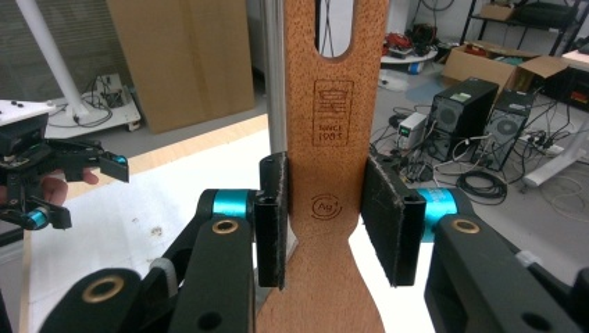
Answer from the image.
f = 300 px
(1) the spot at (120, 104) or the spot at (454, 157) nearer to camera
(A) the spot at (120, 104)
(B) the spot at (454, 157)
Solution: (B) the spot at (454, 157)
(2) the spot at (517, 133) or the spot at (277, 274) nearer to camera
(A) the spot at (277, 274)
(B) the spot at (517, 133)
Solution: (A) the spot at (277, 274)
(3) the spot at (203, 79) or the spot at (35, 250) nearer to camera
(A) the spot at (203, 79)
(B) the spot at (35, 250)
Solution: (B) the spot at (35, 250)
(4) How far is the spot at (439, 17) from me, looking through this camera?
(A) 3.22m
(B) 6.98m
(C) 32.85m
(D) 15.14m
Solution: (A) 3.22m
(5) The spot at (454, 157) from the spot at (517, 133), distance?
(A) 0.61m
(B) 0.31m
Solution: (B) 0.31m
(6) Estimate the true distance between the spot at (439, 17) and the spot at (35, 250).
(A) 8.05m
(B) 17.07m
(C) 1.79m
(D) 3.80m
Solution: (D) 3.80m
